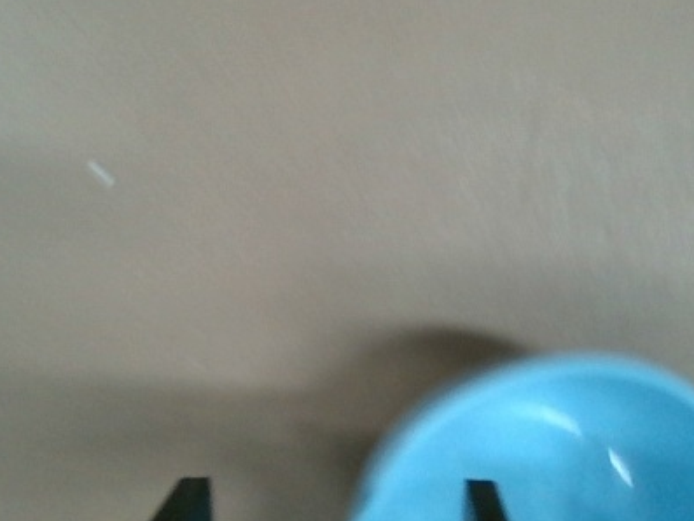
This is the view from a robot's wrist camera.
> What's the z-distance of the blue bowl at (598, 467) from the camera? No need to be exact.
The blue bowl at (598, 467) sits 22 cm from the camera.
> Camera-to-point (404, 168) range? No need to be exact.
The camera is separated from point (404, 168) by 22 cm.
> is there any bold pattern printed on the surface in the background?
no, it's a plain greyish-beige with just some faint, blurry streaks.
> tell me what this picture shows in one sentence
a blurry view of a shiny blue bowl partly in frame at the bottom right on a plain beige-grey surface, with two dark gripper tips at the bottom edge and a small whitish speck at the upper left.
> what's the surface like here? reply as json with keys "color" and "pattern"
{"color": "greyish beige", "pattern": "mostly plain"}
